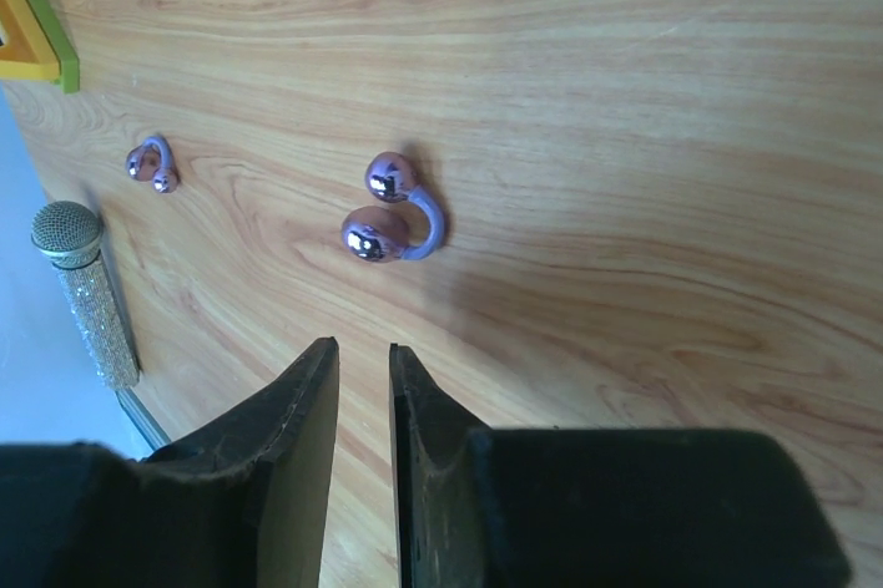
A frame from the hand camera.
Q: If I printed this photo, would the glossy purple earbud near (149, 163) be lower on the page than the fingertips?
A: No.
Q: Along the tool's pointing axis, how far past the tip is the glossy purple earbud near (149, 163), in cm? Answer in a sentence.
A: The forward offset of the glossy purple earbud near (149, 163) from the gripper's fingertips along the approach axis is 13.7 centimeters.
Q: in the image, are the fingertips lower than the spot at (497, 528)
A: No.
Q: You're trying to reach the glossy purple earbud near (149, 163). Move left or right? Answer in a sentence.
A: To bring the tool in line with the glossy purple earbud near (149, 163), nudge it left.
